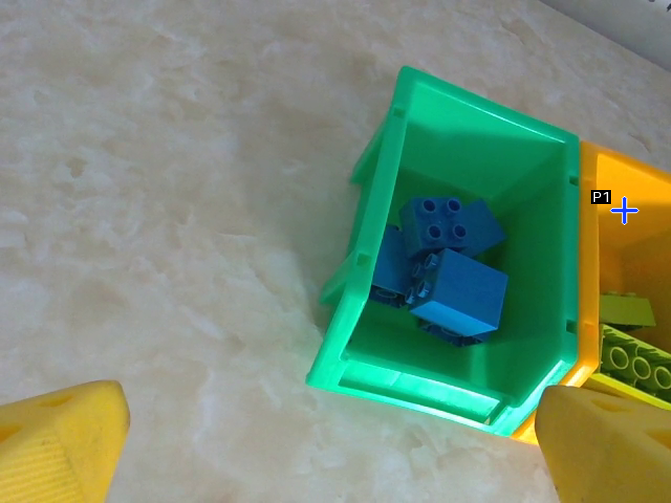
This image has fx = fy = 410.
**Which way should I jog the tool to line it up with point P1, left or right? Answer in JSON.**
{"answer": "right"}

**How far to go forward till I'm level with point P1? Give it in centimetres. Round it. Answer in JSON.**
{"answer_cm": 21}

